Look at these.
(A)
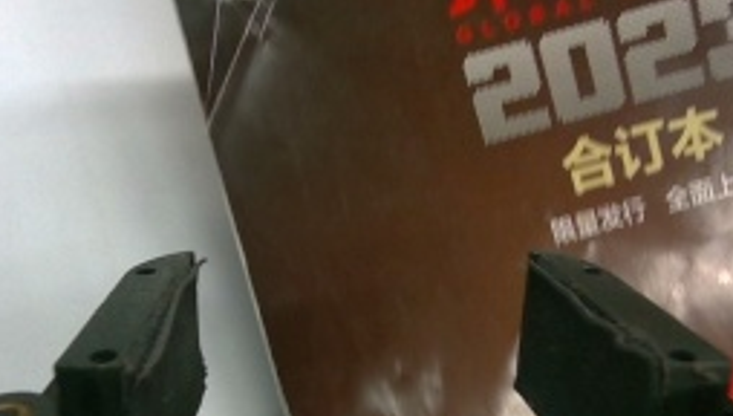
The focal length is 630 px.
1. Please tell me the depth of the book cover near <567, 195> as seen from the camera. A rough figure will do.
About 158 mm
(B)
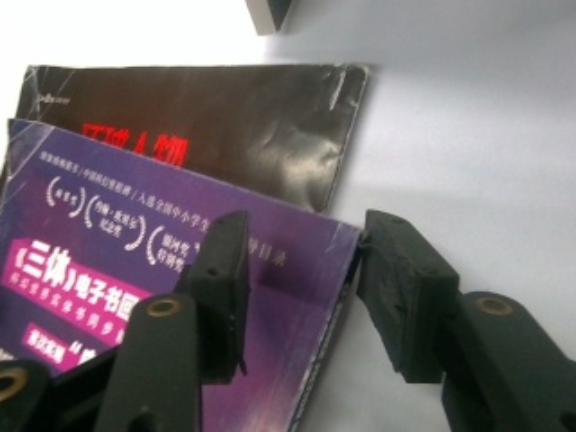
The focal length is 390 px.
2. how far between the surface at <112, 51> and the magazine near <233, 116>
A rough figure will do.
About 104 mm
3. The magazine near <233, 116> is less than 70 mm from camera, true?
No
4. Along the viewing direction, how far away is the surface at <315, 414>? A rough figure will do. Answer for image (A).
About 150 mm
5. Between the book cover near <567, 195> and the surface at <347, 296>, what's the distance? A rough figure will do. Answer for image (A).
About 59 mm
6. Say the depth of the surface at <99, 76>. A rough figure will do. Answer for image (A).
About 186 mm
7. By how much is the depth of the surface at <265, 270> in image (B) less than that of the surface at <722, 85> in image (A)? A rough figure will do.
58 mm
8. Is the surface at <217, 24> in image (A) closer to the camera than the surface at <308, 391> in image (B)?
No
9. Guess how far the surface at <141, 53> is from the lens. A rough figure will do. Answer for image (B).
About 188 mm
